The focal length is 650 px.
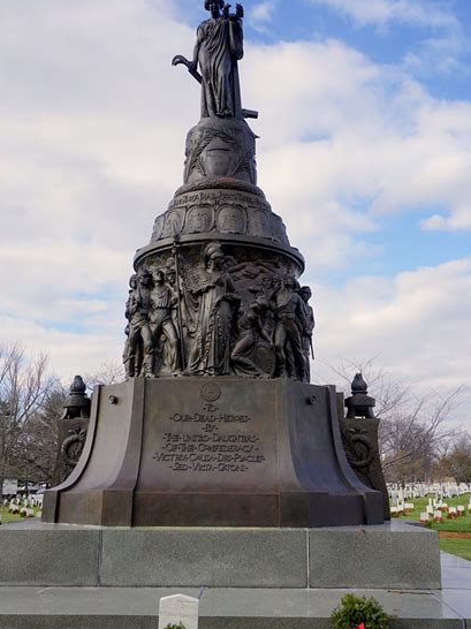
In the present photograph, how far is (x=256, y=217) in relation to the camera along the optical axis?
11.6 meters

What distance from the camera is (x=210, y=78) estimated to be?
1398 centimetres

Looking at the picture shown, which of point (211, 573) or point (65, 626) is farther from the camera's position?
point (211, 573)

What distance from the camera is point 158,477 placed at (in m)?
8.95

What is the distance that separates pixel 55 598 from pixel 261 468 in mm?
3180

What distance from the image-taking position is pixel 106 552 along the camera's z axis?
7.90 metres

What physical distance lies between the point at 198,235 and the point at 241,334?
1.93 meters

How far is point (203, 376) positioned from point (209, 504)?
2101mm

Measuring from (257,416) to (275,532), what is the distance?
6.25 feet

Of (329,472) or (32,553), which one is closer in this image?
(32,553)

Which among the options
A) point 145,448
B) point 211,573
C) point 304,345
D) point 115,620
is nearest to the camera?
point 115,620

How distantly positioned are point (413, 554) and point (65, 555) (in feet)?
14.1

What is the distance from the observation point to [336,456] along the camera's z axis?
10.1 m

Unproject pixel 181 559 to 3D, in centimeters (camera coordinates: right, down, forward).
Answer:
(-66, 299, 783)

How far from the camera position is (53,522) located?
9.42 meters

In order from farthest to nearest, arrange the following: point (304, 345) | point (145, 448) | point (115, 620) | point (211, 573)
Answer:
1. point (304, 345)
2. point (145, 448)
3. point (211, 573)
4. point (115, 620)

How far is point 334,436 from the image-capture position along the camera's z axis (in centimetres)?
1024

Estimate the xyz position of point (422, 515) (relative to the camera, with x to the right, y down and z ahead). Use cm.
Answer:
(690, 744, 2379)

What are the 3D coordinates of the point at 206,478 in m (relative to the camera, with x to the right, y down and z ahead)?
(-0.40, 2.27, 8.89)

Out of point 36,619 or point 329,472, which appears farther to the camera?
point 329,472

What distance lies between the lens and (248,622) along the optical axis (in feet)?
20.7

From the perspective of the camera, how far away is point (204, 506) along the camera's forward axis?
28.1 ft

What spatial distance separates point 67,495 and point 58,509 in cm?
27
